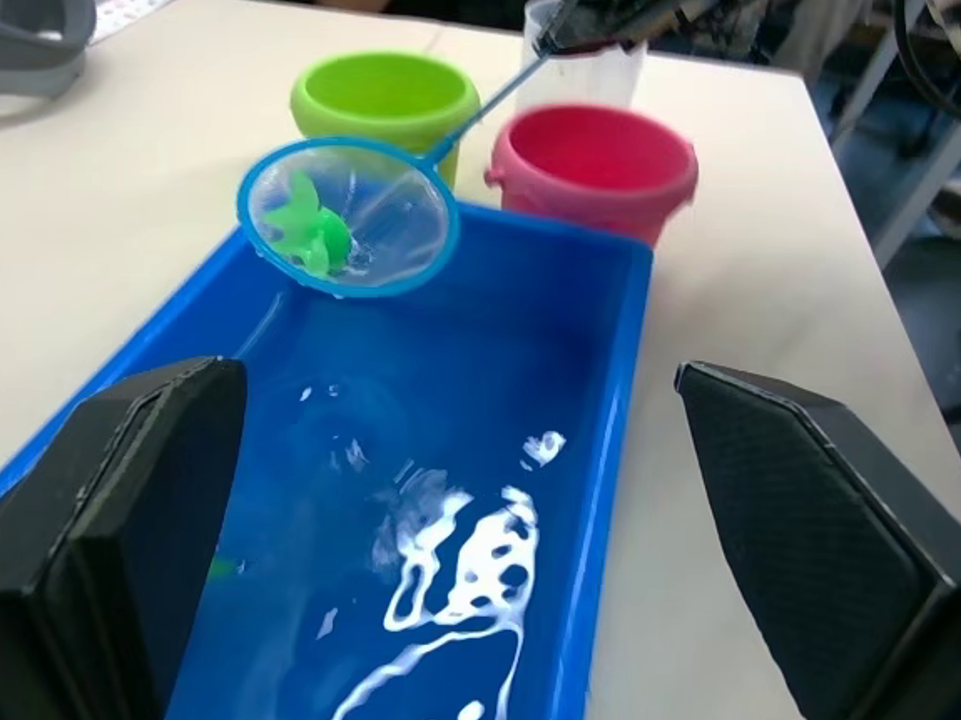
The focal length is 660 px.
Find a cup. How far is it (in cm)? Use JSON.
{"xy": [554, 142], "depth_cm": 40.1}
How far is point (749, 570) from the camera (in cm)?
8.2
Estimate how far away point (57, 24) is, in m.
0.60
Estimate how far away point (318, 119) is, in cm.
37.7
